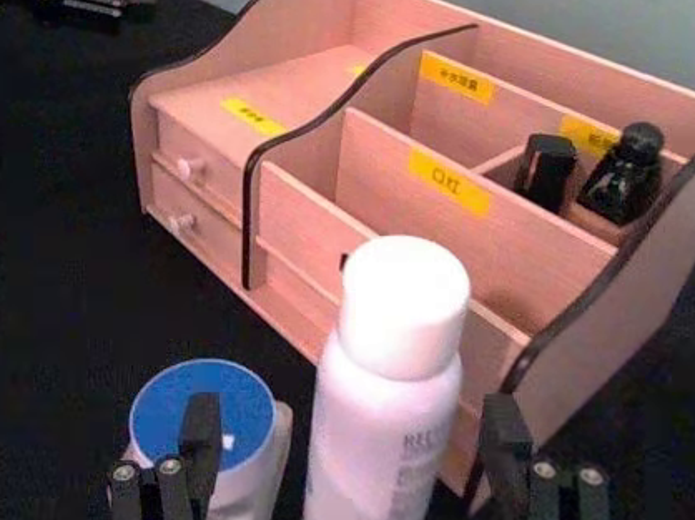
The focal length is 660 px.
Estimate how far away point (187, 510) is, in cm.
12.6
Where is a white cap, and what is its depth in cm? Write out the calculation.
Pixel: (404, 306)
Edges: (397, 380), (411, 236)
Size in the image = √((411 - 397)² + (380 - 236)²) = 145 px
Real size ≈ 4.1 cm
Depth = focal length · real size / size in the image = 660 · 4.1 / 145 = 18.7 cm
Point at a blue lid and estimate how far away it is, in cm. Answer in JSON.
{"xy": [170, 407], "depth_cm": 24.6}
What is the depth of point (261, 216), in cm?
34.4
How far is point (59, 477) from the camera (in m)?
0.28
